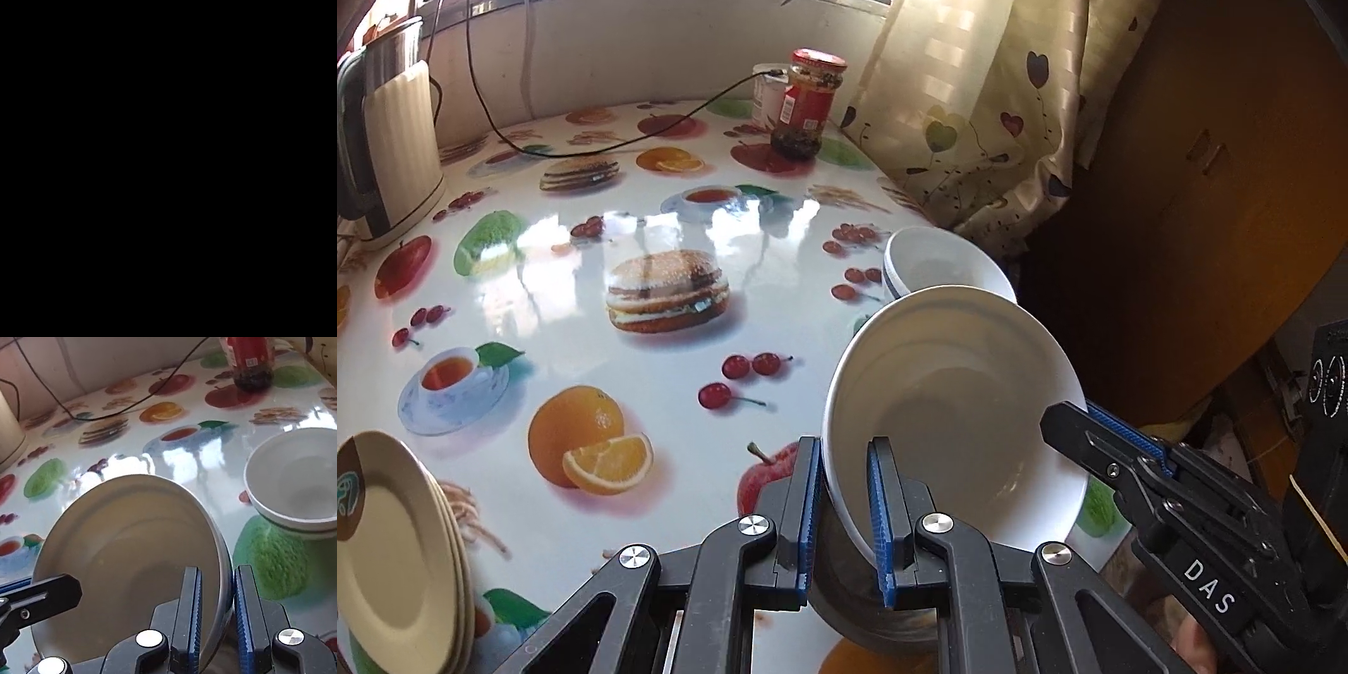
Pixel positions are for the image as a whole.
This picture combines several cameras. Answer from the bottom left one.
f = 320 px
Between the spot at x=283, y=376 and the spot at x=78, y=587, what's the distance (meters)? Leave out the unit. 0.470
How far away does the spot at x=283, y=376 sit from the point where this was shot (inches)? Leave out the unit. 18.6
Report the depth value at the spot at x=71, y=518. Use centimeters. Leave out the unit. 16.3
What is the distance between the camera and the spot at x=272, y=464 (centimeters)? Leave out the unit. 26.5
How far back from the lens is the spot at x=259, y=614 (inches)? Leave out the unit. 3.4
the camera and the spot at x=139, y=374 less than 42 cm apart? No.
